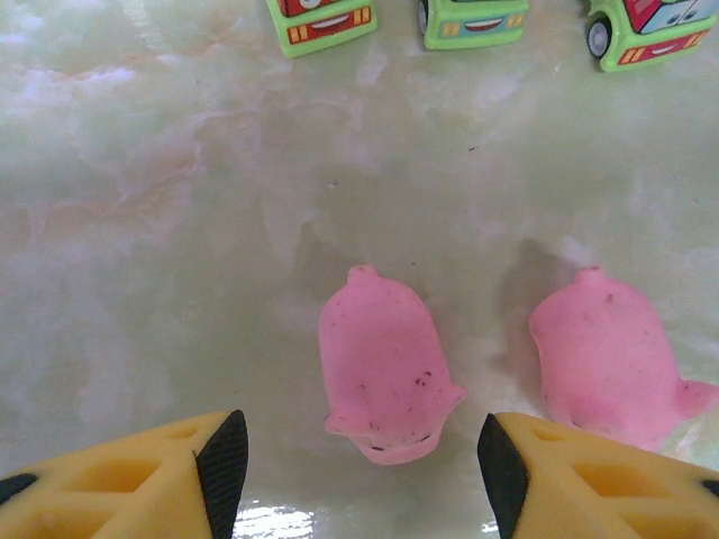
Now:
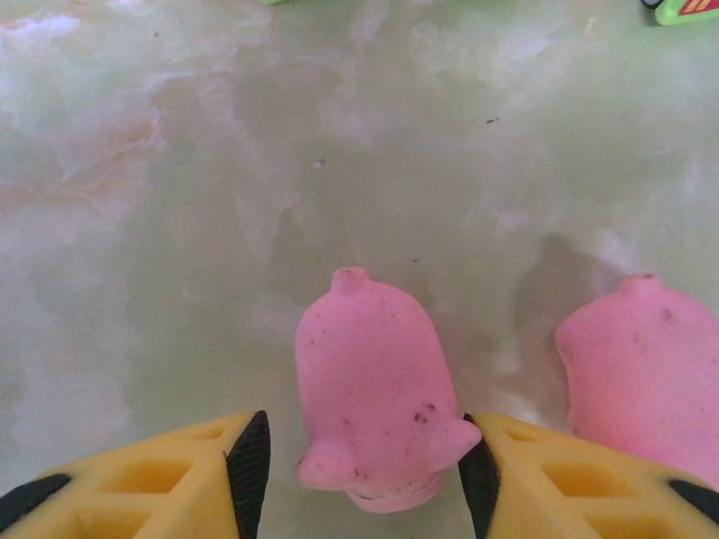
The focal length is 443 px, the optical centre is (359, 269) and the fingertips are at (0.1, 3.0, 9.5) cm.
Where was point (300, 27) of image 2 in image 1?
[315, 75]
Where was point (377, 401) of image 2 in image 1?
[386, 370]
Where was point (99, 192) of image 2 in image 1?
[150, 211]
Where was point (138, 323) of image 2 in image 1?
[184, 319]
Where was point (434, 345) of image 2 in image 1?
[430, 326]
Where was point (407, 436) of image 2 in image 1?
[410, 396]
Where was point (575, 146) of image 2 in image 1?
[542, 169]
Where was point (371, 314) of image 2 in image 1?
[380, 302]
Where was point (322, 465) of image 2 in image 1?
[345, 418]
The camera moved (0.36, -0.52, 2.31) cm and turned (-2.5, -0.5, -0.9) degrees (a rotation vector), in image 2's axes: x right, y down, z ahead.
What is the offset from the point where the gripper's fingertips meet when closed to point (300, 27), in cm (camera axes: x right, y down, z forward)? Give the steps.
In image 1: (315, 75)
Lens distortion: small
Without the rotation = (315, 75) rotated by (2.5, 0.5, 0.9) degrees = (321, 51)
Shift in y = 51 - 27 = 24 px
Pixels from centre = 51 - 269 = -218 px
Depth = (focal length · move down - pixels from centre · move ahead) / shift = (443 · (-0.52) - (-218) · 2.31) / 24 = (-230.36 - (-503.58)) / 24 = 273.22 / 24 = 11.4 cm
Right of the camera = (x - centre x) · depth / focal length = (300 - 359) · 11.4 / 443 = -1.5 cm
Down from the camera = (y - centre y) · depth / focal length = (27 - 269) · 11.4 / 443 = -6.2 cm
Offset = (right, down, depth) - fingertips = (-1.5, -6.2, 11.4) - (0.1, 3.0, 9.5) = (-1.6, -9.2, 1.9) cm
Between the fingers? no
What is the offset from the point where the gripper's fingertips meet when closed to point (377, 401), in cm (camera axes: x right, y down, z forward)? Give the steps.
In image 1: (386, 370)
Lens distortion: small
Without the rotation = (386, 370) rotated by (2.5, 0.5, 0.9) degrees = (388, 350)
Shift in y = 350 - 401 = -51 px
Pixels from centre = 350 - 269 = 81 px
Depth = (focal length · move down - pixels from centre · move ahead) / shift = (443 · (-0.52) - 81 · 2.31) / (-51) = (-230.36 - 187.11) / (-51) = -417.47 / (-51) = 8.2 cm
Right of the camera = (x - centre x) · depth / focal length = (377 - 359) · 8.2 / 443 = 0.3 cm
Down from the camera = (y - centre y) · depth / focal length = (401 - 269) · 8.2 / 443 = 2.4 cm
Offset = (right, down, depth) - fingertips = (0.3, 2.4, 8.2) - (0.1, 3.0, 9.5) = (0.2, -0.6, -1.3) cm
Between the fingers? maybe
